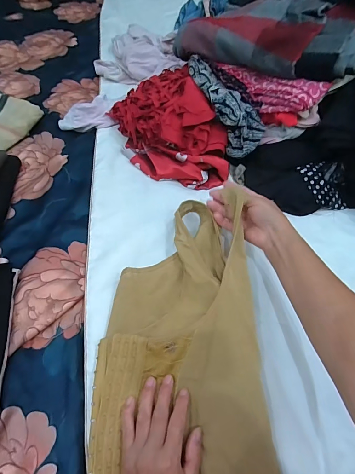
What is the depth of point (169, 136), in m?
0.571
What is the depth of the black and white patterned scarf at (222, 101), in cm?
61.2
